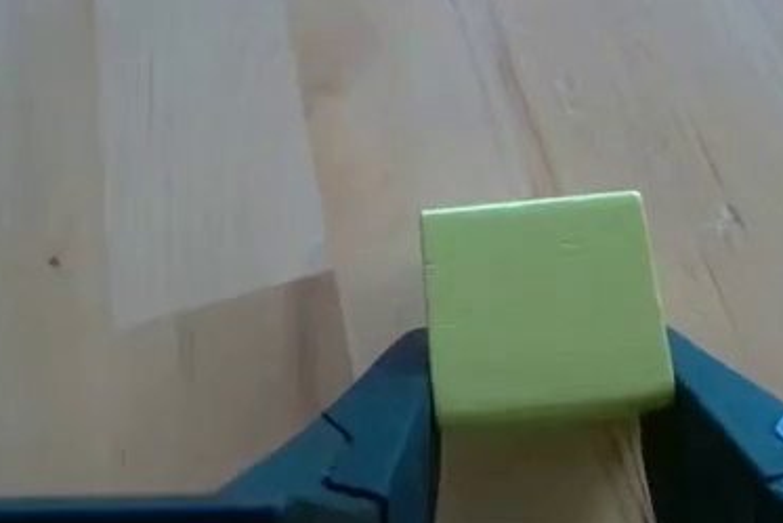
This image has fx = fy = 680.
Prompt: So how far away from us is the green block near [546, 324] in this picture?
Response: The camera is 8.5 cm from the green block near [546, 324].

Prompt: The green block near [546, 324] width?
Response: Roughly 2.9 cm.

